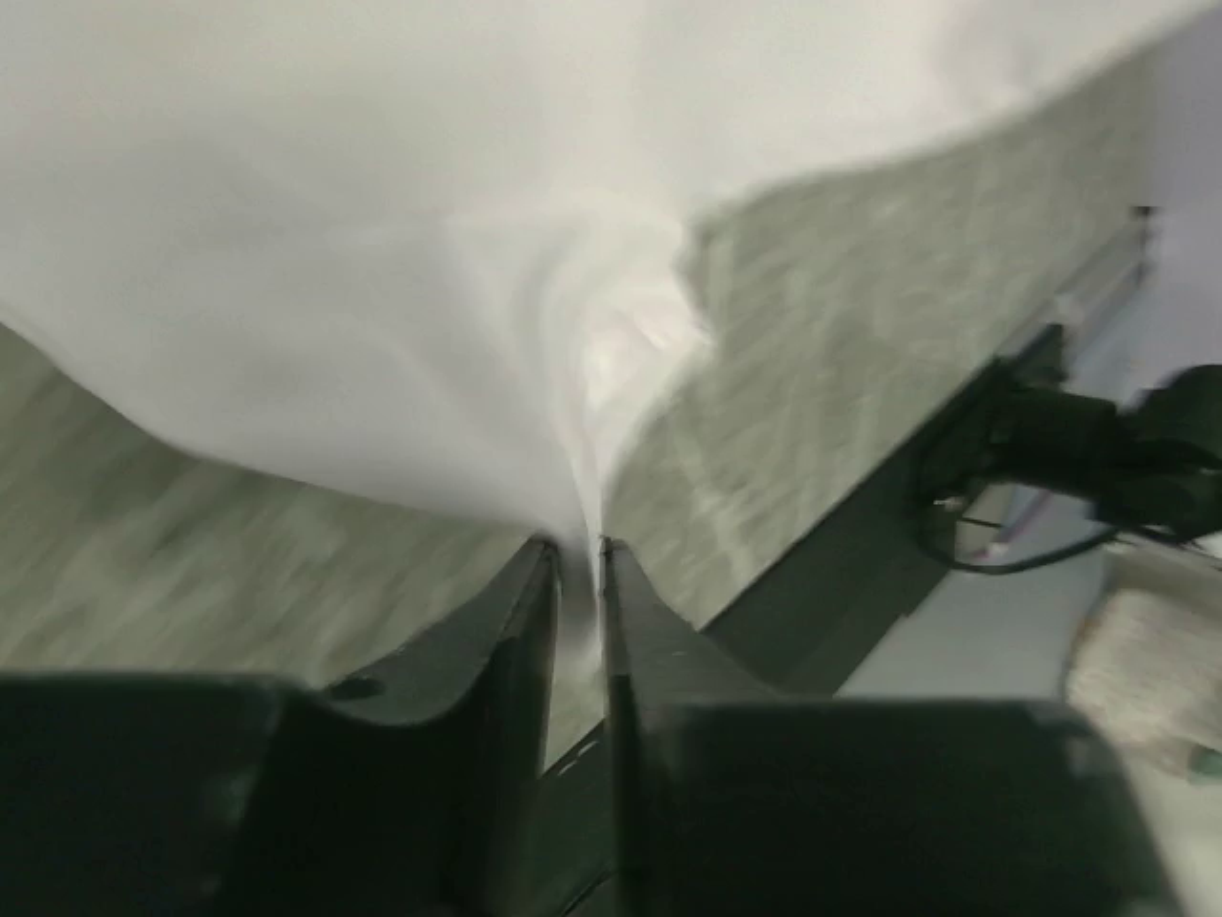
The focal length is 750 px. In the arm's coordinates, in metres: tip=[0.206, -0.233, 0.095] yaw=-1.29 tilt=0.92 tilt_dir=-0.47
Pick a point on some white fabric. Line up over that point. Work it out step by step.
White fabric: pixel (354, 243)
Where the gripper would land: (578, 552)
Error right in the picture ≈ -0.007 m
Error up in the picture ≈ 0.060 m
Picture right, in the arm's axes = (cos(yaw), sin(yaw)) = (cos(-1.29), sin(-1.29)) = (0.277, -0.961)
Picture up, in the arm's axes = (-sin(yaw), cos(yaw)) = (0.961, 0.277)
Move = error right × picture right + error up × picture up = -0.007 × (0.277, -0.961) + 0.060 × (0.961, 0.277) = (0.056, 0.023) m
Goal = tip + move = (0.206, -0.233) + (0.056, 0.023) = (0.262, -0.210) m
Distance to move = √(0.056² + 0.023²) = 0.061 m
Lined up to begin with (within 0.02 m)? 0.061 ≥ 0.02, so no
